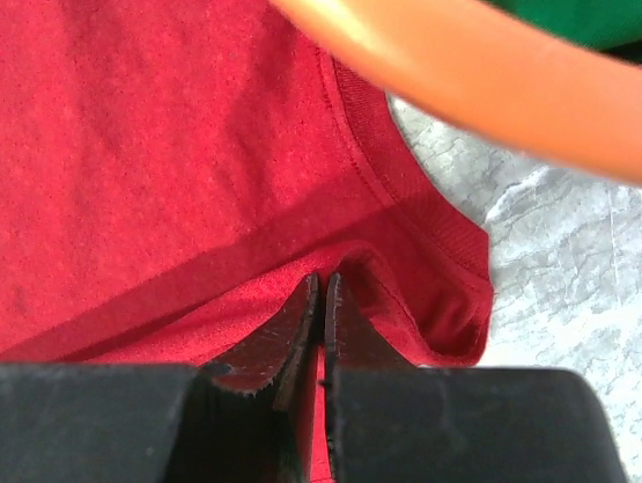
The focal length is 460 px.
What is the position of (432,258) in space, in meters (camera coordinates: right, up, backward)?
(0.051, -0.008, -0.207)

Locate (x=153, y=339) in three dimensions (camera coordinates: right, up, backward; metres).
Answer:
(-0.088, -0.052, -0.244)

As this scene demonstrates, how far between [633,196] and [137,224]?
0.23m

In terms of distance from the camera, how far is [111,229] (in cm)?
23.3

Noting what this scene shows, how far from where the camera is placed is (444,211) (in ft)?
0.67

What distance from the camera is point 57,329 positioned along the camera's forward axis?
253mm

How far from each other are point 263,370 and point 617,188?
0.607ft

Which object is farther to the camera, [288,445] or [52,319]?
[52,319]

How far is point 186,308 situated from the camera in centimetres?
23.7

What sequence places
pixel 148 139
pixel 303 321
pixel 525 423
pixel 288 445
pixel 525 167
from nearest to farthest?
1. pixel 525 423
2. pixel 288 445
3. pixel 303 321
4. pixel 525 167
5. pixel 148 139

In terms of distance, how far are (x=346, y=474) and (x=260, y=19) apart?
20.2 centimetres

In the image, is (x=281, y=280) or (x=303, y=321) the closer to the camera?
(x=303, y=321)

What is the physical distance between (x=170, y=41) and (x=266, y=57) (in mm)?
45

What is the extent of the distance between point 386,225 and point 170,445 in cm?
18.1

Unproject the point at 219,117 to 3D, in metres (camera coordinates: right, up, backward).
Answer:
(-0.046, 0.057, -0.209)

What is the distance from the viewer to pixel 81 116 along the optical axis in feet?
0.72

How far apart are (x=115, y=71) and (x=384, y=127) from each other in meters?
0.13

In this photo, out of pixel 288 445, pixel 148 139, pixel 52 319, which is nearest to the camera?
pixel 288 445

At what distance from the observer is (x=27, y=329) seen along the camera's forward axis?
0.26 metres

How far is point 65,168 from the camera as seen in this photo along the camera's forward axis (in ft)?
0.75

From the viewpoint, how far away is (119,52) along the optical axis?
0.21 metres

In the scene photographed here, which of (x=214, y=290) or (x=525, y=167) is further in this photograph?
(x=214, y=290)

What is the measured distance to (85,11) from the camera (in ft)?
0.68
